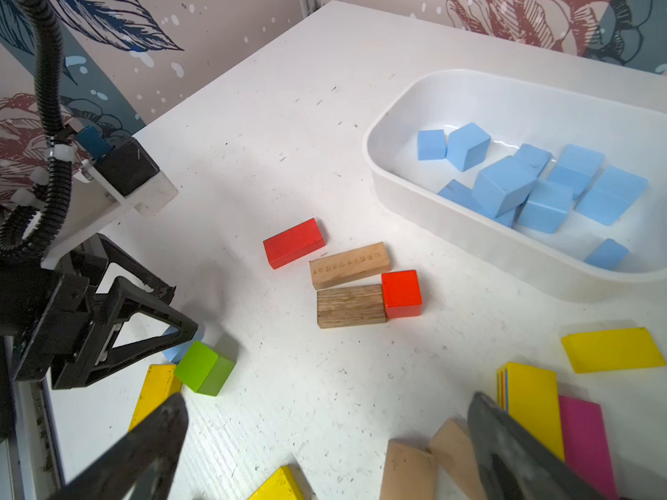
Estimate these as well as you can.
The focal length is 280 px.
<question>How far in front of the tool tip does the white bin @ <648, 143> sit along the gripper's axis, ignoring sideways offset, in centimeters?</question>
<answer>18 cm</answer>
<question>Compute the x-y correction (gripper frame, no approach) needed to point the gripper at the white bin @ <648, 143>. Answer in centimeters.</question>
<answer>Right 26 cm, up 6 cm</answer>
